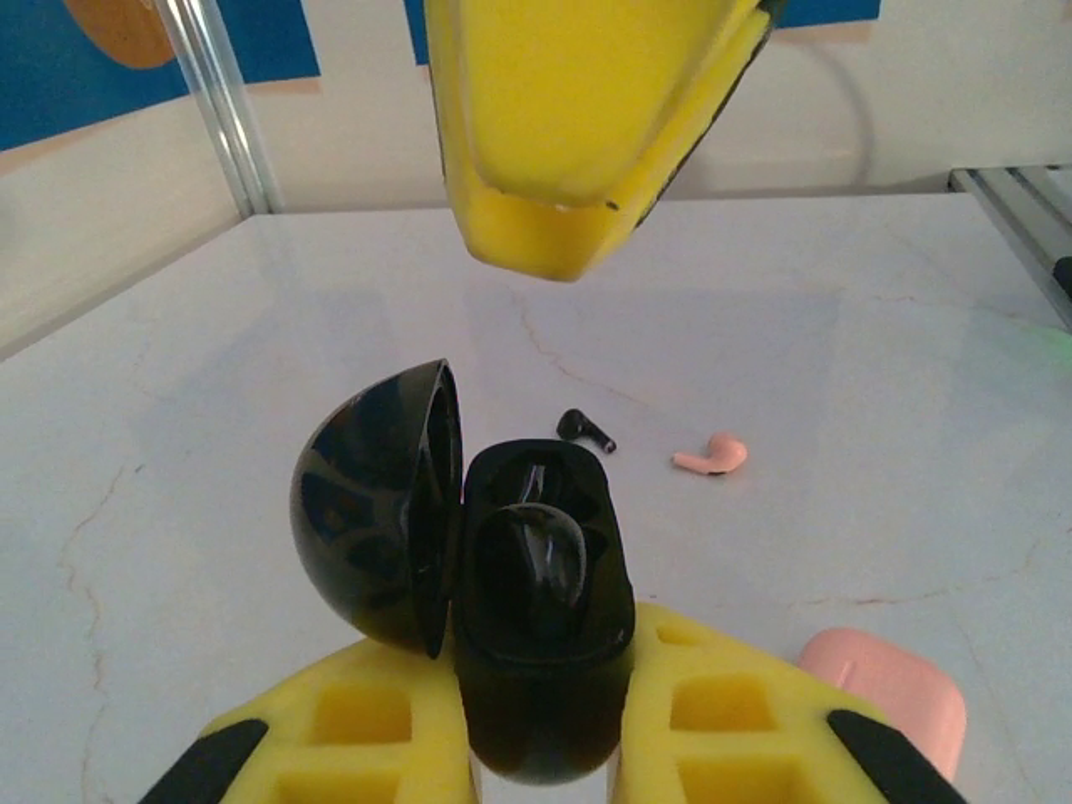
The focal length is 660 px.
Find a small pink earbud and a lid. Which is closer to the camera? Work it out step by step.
Small pink earbud: at (727, 453), depth ≈ 28.8 cm
Lid: at (377, 476), depth ≈ 6.6 cm
Depths: 6.6 < 28.8
Closer: lid
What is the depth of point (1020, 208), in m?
0.487
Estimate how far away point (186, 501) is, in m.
0.324
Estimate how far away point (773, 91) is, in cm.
57.6
